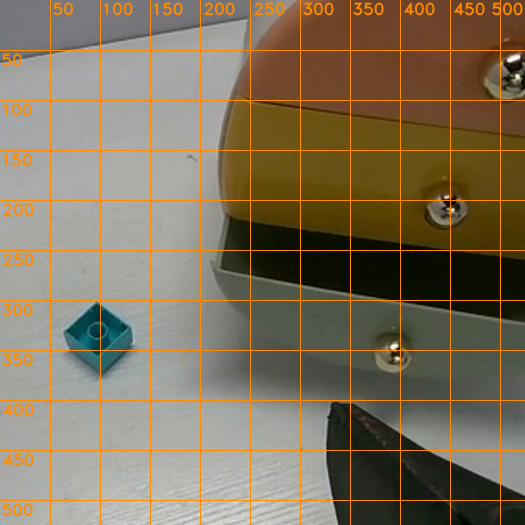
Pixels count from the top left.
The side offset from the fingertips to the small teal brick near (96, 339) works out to 4.8 cm to the left.
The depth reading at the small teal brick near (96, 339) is 41.5 cm.
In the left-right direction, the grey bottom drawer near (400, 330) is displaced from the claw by 13.2 cm to the right.
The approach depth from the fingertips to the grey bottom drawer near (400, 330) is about 15.6 cm.
